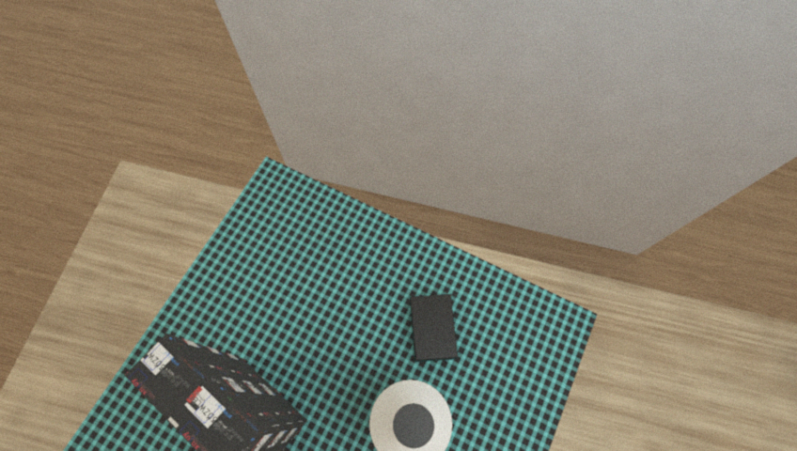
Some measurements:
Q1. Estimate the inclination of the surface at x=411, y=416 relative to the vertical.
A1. Roughly 90 degrees

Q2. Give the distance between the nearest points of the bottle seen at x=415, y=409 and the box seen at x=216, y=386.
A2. Roughly 6.8 cm

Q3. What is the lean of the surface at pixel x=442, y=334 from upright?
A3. Roughly 90 degrees

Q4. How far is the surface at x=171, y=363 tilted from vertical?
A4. Roughly 90 degrees

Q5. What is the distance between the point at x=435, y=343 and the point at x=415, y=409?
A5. Roughly 15.5 cm

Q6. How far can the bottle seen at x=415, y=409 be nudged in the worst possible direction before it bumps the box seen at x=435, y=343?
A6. Roughly 2.4 cm

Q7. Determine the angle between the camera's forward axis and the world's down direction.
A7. Roughly 21 degrees

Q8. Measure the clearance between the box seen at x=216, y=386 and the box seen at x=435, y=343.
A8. Roughly 12.5 cm

